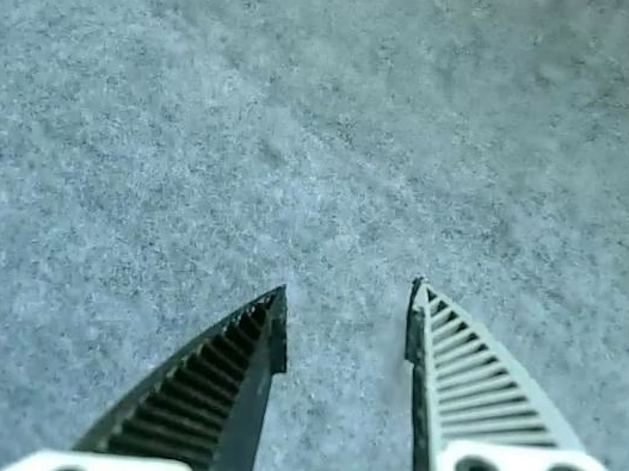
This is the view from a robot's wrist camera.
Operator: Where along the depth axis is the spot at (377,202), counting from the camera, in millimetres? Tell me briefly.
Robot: Looking through the camera, the spot at (377,202) is about 200 mm away.
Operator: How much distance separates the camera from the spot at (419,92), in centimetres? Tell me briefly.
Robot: From the viewpoint of this photo, the spot at (419,92) is 22.1 cm away.
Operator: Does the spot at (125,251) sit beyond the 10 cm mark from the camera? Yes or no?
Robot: yes
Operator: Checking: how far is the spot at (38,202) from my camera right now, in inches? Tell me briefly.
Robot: From where the picture was taken, the spot at (38,202) is about 7.1 in away.
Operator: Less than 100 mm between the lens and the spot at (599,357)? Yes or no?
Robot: no
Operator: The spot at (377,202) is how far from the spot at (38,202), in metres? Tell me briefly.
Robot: A string stretched from the spot at (38,202) to the spot at (377,202) would measure 0.117 m.
